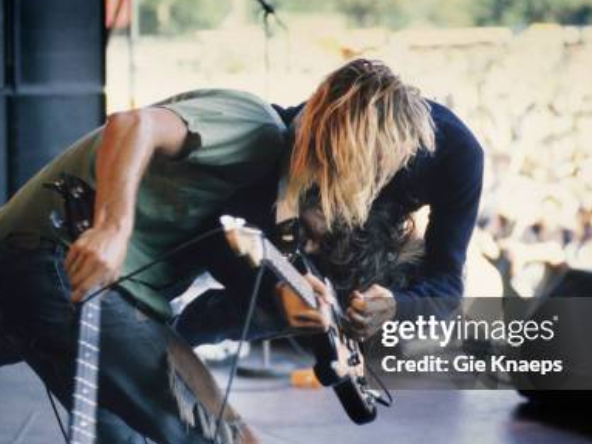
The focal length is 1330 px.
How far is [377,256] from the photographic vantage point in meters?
3.18

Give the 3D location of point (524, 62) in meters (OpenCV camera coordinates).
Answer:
(0.69, -0.48, 4.02)

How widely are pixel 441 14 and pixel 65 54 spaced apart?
3.97 feet

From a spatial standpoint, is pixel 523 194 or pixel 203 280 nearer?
pixel 203 280

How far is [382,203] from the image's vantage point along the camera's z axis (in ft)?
10.3

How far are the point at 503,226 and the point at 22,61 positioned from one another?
147 cm

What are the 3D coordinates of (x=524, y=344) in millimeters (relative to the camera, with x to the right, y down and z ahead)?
(564, 301, 3281)

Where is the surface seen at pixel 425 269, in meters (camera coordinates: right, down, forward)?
(0.31, 0.12, 3.20)

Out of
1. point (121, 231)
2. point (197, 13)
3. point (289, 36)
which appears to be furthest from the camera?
point (197, 13)

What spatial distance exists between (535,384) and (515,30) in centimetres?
145

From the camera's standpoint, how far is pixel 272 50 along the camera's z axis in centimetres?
344

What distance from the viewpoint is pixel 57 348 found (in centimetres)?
314

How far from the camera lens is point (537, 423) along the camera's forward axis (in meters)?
3.92

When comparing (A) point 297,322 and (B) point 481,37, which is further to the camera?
(B) point 481,37

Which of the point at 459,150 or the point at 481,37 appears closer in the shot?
the point at 459,150

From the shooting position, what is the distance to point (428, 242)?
125 inches

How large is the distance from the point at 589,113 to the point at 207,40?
3.89ft

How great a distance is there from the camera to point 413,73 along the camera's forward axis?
322 cm

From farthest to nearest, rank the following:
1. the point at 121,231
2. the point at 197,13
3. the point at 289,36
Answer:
the point at 197,13 > the point at 289,36 > the point at 121,231

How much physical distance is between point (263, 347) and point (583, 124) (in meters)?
1.14

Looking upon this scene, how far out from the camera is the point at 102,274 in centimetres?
304

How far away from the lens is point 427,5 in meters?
4.12

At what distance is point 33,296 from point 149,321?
0.28 m
